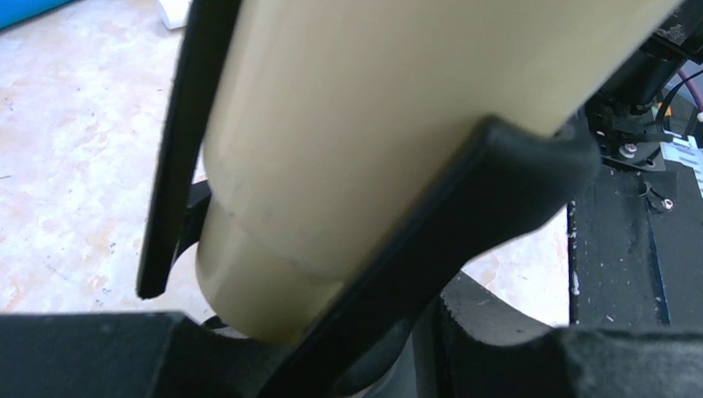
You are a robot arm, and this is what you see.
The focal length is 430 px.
The camera is separated from point [565, 265] by 28.9 cm.
Point [66, 34] has a depth from the camera of 34.9 cm.
Point [28, 246] lies at roughly 24.7 cm from the camera.
Point [647, 316] sits 27.0 cm from the camera.
Point [598, 106] has a depth from the camera of 37.8 cm.
Comparing how far point [527, 242] and point [150, 26] are from the camera, the nearer is point [527, 242].
